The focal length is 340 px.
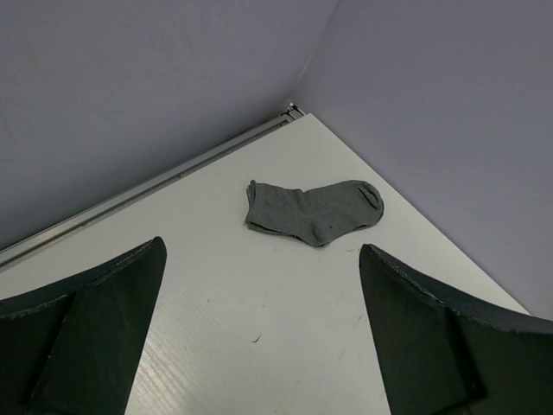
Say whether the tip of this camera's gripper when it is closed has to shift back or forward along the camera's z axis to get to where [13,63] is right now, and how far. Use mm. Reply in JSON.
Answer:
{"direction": "forward", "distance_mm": 89}

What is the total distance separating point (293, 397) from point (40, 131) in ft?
1.173

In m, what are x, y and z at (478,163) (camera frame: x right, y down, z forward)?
(0.306, -0.069, 0.505)

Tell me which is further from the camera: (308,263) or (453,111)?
(453,111)

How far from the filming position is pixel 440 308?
79mm

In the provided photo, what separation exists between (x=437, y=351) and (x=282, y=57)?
0.518 metres

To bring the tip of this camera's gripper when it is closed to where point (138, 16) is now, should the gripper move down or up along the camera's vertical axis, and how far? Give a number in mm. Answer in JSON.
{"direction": "up", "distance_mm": 182}

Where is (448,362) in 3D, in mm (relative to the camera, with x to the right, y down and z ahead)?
(38, 34, 74)

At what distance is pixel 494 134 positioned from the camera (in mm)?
473

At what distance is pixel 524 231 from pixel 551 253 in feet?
0.160

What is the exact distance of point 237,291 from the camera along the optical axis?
401mm

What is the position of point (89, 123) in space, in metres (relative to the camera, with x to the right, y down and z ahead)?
(-0.183, -0.085, 0.330)

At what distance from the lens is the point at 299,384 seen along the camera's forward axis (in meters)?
0.367

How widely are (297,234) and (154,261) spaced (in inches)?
13.51

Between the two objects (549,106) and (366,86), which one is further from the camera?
(366,86)

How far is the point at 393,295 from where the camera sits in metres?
0.108

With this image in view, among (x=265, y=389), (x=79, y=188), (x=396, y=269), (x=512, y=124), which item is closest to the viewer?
(x=396, y=269)

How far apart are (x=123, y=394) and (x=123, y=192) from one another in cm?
38.2

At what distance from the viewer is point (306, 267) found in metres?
0.454

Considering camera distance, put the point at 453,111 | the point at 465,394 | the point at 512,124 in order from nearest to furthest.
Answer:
the point at 465,394
the point at 512,124
the point at 453,111

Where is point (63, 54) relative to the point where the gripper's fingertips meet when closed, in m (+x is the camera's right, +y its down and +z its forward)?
(-0.159, -0.139, 0.110)

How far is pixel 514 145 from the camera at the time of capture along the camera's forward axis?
0.464 meters

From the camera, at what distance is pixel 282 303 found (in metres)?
0.413

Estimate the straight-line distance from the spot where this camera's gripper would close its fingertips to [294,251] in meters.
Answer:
0.316

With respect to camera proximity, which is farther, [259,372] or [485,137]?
[485,137]

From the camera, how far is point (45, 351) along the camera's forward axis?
2.86 inches

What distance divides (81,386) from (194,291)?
0.303m
